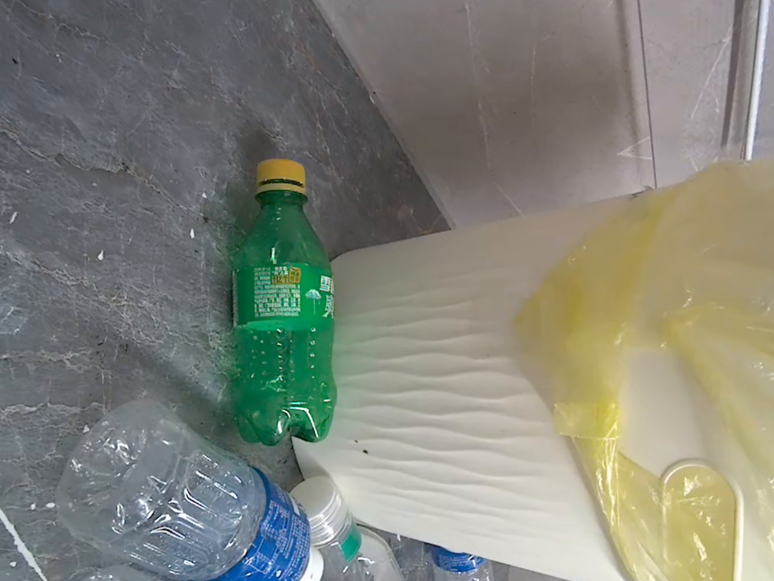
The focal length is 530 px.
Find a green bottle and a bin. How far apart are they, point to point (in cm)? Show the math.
Green bottle: pixel (286, 335), depth ≈ 30.5 cm
Bin: pixel (433, 366), depth ≈ 31.3 cm
Offset across the image ≈ 8.7 cm
Depth offset = 31.3 - 30.5 = 0.8 cm
Distance = sqrt(offset across the image^2 + depth offset^2) = sqrt(8.7^2 + 0.8^2) = 8.7 cm
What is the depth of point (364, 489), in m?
0.364
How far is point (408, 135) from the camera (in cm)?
53.1
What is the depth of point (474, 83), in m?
0.487
